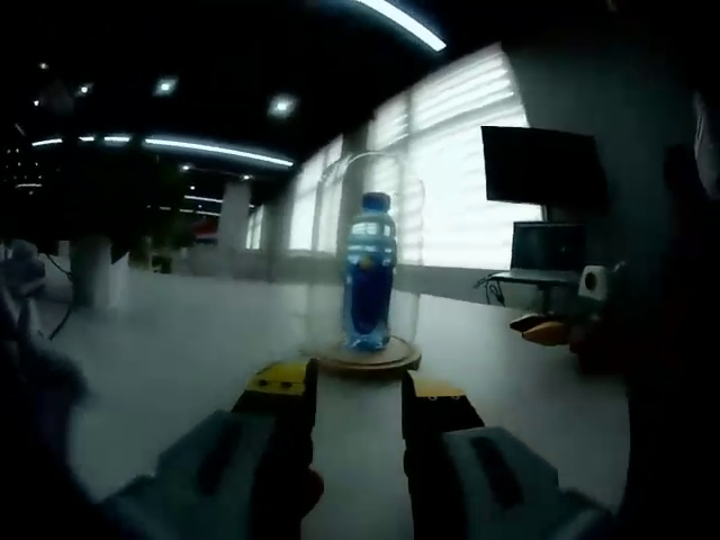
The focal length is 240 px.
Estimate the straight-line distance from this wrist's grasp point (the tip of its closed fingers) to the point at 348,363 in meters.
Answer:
0.145

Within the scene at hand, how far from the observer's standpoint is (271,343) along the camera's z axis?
31.8 centimetres

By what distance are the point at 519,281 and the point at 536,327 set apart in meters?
0.556

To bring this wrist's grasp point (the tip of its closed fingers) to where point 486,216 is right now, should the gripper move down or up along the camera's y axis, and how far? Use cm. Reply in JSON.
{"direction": "up", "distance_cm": 33.8}

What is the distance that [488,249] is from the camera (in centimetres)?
135.9

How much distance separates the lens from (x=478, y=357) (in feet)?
1.049

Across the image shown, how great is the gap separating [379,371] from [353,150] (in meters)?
3.041

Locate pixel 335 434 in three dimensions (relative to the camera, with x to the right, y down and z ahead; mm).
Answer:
(-22, 128, 140)

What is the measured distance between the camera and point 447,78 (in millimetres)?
1627

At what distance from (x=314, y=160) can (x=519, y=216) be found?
11.862 feet

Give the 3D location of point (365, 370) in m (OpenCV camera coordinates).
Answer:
(-0.001, 0.120, 0.242)

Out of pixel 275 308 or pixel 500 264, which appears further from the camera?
pixel 500 264

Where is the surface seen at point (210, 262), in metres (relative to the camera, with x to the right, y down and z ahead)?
(-0.736, 0.007, 0.958)

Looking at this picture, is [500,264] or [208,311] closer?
[208,311]

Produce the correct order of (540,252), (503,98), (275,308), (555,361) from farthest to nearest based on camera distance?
1. (503,98)
2. (540,252)
3. (275,308)
4. (555,361)

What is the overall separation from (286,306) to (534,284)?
77.6 centimetres

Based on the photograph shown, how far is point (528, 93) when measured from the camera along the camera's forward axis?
3.376ft

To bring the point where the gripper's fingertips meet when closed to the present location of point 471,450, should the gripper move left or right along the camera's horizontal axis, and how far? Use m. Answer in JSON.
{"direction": "right", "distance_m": 0.032}

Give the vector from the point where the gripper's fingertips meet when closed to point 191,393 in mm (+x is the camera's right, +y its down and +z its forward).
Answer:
(-152, 66, 19)

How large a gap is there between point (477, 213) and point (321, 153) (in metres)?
3.108

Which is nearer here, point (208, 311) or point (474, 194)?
point (208, 311)

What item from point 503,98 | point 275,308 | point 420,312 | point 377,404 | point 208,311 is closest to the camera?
point 377,404

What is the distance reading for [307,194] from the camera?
3869mm

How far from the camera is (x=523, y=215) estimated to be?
1.167 meters

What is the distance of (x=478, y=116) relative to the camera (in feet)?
4.612

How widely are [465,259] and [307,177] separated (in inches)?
133.65

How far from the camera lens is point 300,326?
1.425 feet
